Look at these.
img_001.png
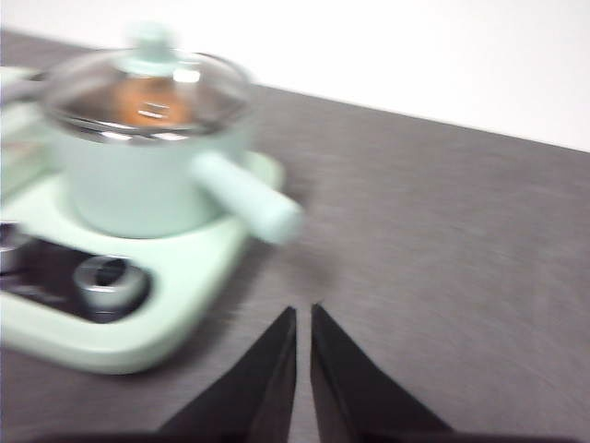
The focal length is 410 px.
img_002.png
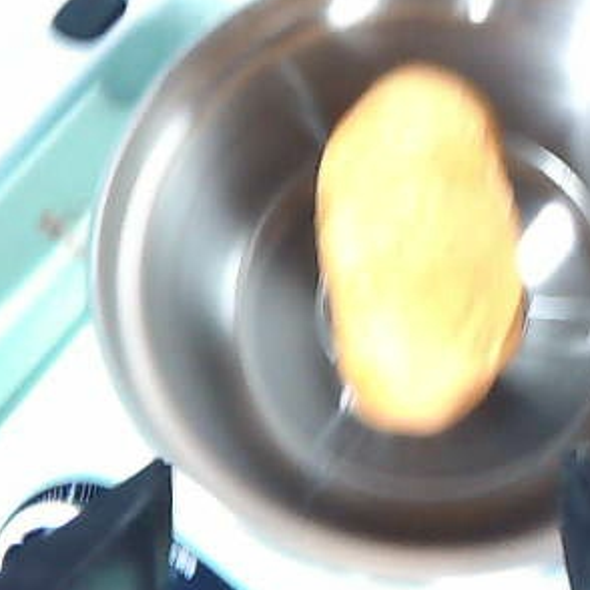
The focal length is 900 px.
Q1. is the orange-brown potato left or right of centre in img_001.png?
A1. Left.

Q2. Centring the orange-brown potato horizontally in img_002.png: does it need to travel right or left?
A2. Left.

